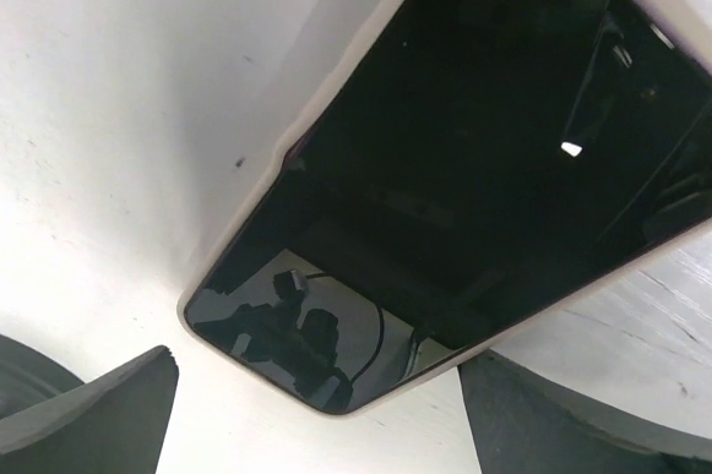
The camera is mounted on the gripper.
Does the phone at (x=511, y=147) lie closer than 4 centimetres to the tips of the claw?
a: No
b: Yes
a: No
